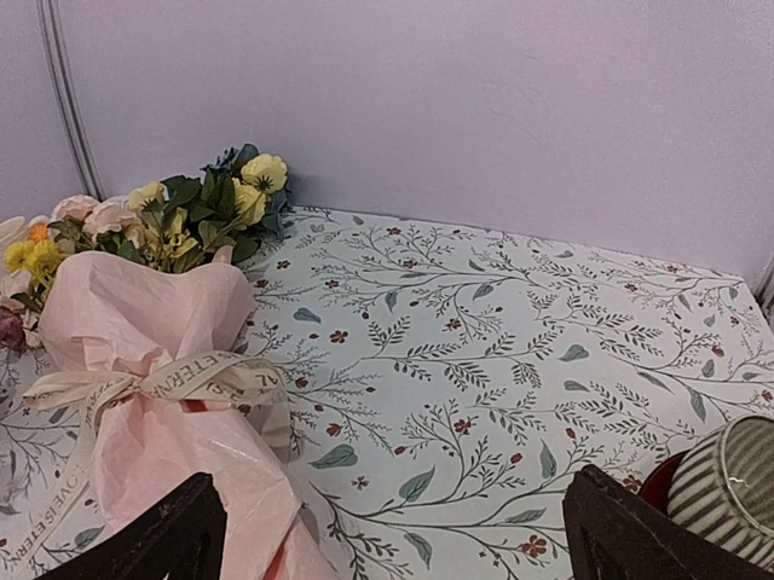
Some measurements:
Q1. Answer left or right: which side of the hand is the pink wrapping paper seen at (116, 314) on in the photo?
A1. Left.

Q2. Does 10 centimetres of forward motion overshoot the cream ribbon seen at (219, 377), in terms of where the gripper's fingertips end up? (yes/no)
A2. No.

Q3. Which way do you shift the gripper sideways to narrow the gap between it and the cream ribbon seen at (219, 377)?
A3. Left.

